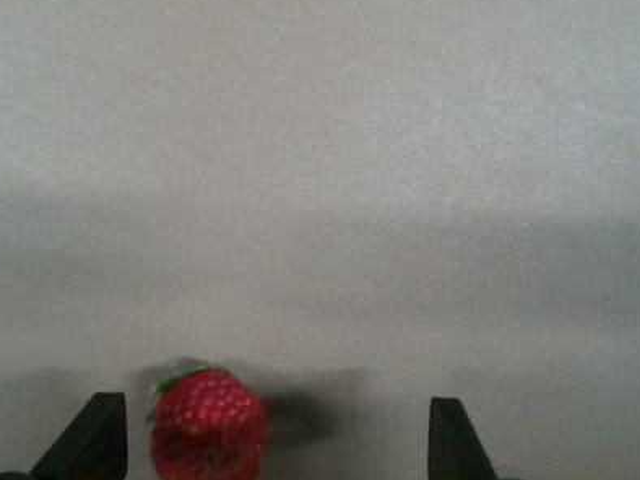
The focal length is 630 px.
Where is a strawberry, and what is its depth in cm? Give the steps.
Location: (208, 436)
Edge pixels: (153, 424), (267, 440)
Apparent span = sqrt((267 - 153)^2 + (440 - 424)^2) = 115 px
Actual span ≈ 3.1 cm
Depth = focal length * actual span / apparent span = 630 * 3.1 / 115 = 17.0 cm
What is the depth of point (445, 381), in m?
0.18
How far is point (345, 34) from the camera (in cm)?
17.6
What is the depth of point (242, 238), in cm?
17.5
